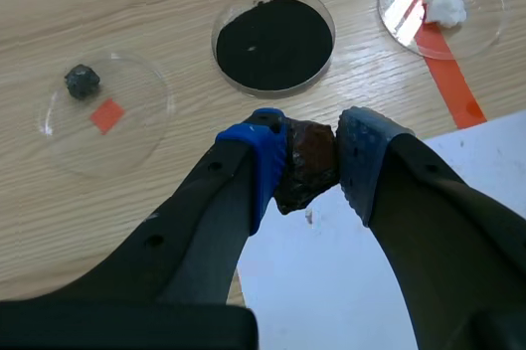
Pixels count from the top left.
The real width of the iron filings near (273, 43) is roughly 8.3 cm.
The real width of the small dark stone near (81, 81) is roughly 2.2 cm.
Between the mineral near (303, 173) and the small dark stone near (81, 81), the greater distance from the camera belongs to the small dark stone.
